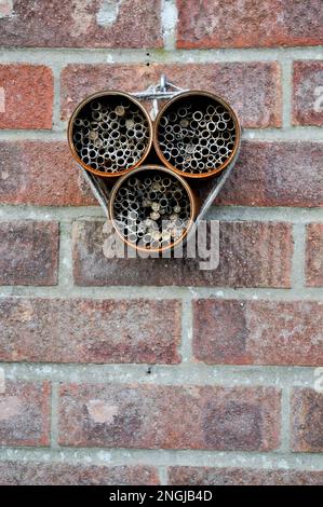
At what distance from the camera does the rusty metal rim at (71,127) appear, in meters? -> 0.980 m
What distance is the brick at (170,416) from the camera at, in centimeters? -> 108.1 cm
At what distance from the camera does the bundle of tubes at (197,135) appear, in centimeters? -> 98.6 cm
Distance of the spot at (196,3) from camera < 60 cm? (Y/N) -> N
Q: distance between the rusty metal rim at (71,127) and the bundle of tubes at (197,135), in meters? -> 0.112 m
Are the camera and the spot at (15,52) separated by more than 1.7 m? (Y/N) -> N
